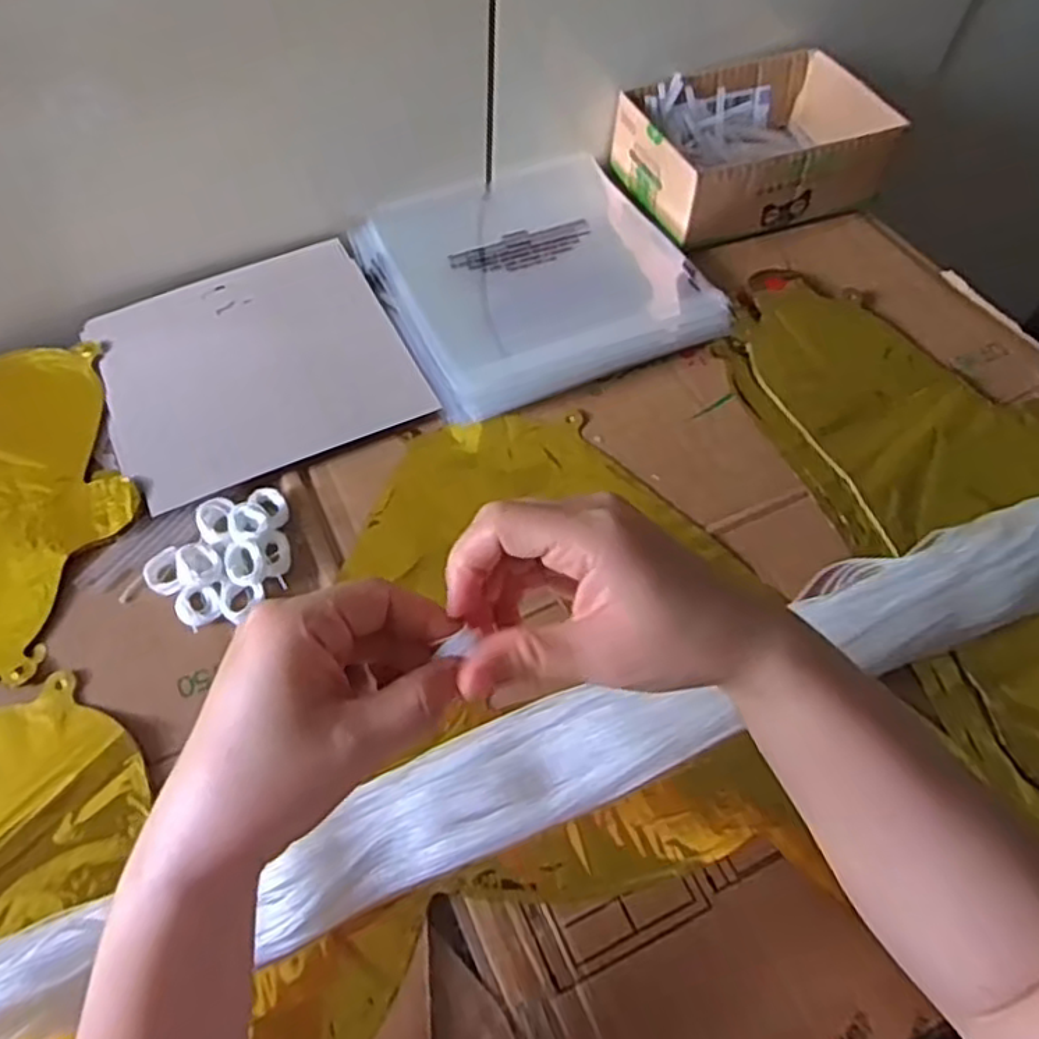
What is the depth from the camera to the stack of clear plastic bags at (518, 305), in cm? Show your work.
Opposite edges: (351, 233), (730, 319)
Physical size across the line of sight ≈ 29.1 cm
Size in the image = √((730 - 351)² + (319 - 233)²) = 389 px
Focal length ≈ 830 px
Depth = focal length × physical size / size in the image = 830 × 29.1 / 389 = 62.1 cm
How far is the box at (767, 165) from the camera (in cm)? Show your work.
Opposite edges: (619, 184), (903, 114)
Physical size across the line of sight ≈ 23.1 cm
Size in the image = √((903 - 619)² + (184 - 114)²) = 292 px
Depth = focal length × physical size / size in the image = 830 × 23.1 / 292 = 65.7 cm
